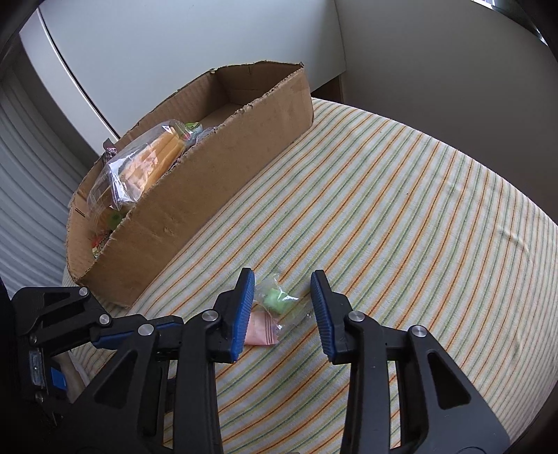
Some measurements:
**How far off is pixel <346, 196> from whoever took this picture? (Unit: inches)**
5.8

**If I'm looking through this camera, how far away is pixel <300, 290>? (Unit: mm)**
122

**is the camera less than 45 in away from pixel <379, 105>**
yes

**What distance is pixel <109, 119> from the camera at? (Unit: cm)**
21.3

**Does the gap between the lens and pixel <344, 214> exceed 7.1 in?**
no

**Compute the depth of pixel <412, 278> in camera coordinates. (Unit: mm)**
107

